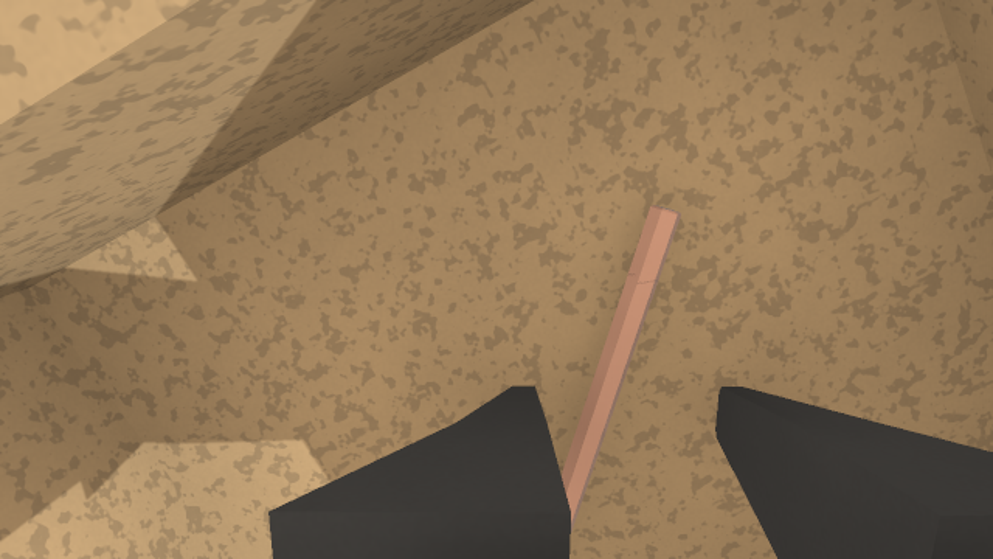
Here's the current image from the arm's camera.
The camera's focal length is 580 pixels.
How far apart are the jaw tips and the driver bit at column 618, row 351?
~0.013 metres

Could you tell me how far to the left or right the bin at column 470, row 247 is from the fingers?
left 0.029 metres

